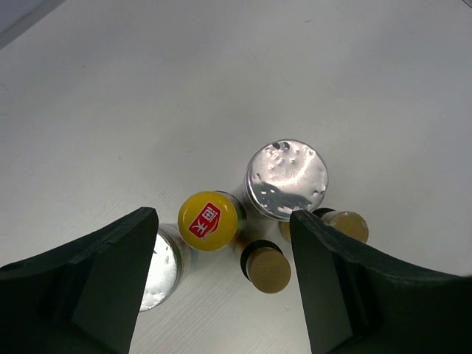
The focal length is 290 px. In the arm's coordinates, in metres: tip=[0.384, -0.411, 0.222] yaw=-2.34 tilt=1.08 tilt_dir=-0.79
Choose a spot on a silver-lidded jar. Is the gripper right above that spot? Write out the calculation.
Silver-lidded jar: at (285, 177)
Where the gripper would land: (222, 215)
Offset right in the picture ~ 0.043 m
Offset up in the picture ~ 0.029 m
Picture right, in the arm's axes = (cos(yaw), sin(yaw)) = (cos(-2.34), sin(-2.34)) = (-0.696, -0.718)
Picture up, in the arm's axes = (-sin(yaw), cos(yaw)) = (0.718, -0.696)
Move = offset right * picture right + offset up * picture up = 0.043 * (-0.696, -0.718) + 0.029 * (0.718, -0.696) = (-0.009, -0.051) m
Goal = tip + move = (0.384, -0.411) + (-0.009, -0.051) = (0.375, -0.462) m
Distance to move = sqrt((-0.009)**2 + (-0.051)**2) = 0.052 m
Lined up (within 0.02 m)? 0.052 >= 0.02, so no
